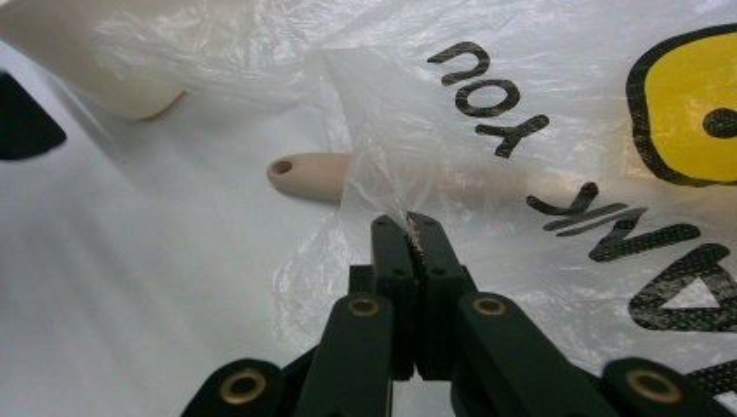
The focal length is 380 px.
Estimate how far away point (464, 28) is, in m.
0.214
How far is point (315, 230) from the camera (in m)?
0.188
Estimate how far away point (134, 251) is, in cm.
21.3
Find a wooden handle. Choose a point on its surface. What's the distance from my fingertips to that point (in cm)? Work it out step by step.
Where the fingertips would meet: pixel (397, 230), depth ~ 11.2 cm
Wooden handle: pixel (305, 174), depth ~ 19.4 cm
Ahead = object depth - fingertip depth = 19.4 - 11.2 = 8.2 cm
Right of the fingertips ~ -4.1 cm
Down from the fingertips ~ -2.4 cm
Distance = sqrt(ahead**2 + right**2 + down**2) = sqrt(8.2**2 + (-4.1)**2 + (-2.4)**2) = 9.5 cm
